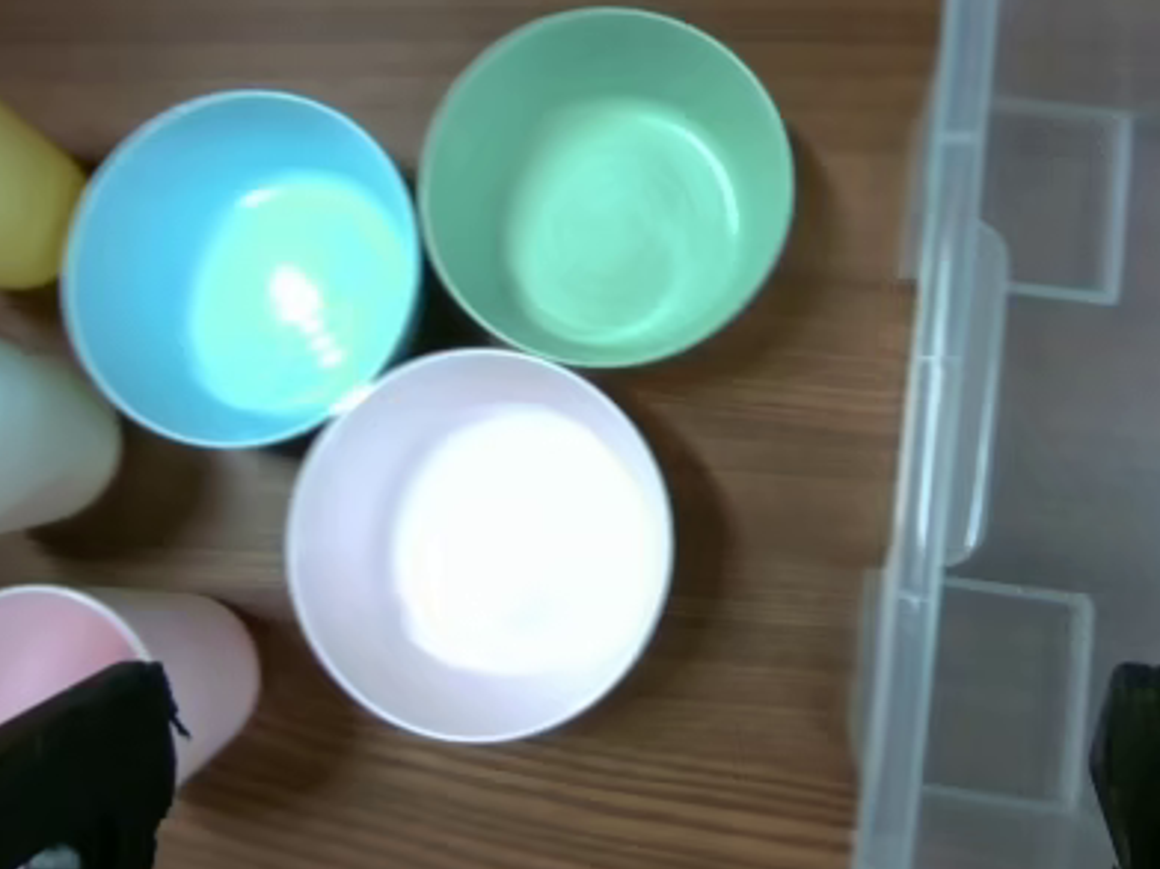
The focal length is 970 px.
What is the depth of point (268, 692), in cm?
33.8
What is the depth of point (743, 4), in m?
0.362
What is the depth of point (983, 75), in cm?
21.4
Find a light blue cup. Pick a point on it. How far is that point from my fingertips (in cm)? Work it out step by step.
Where the fingertips would meet: at (630, 710), depth ≈ 9.5 cm
Light blue cup: at (244, 244), depth ≈ 36.0 cm
Forward = object depth − fingertip depth = 36.0 − 9.5 = 26.5 cm
Right of the fingertips ≈ -14.7 cm
Down from the fingertips ≈ -8.1 cm
Distance = √(forward² + right² + down²) = √(26.5² + (-14.7)² + (-8.1)²) = 31.4 cm
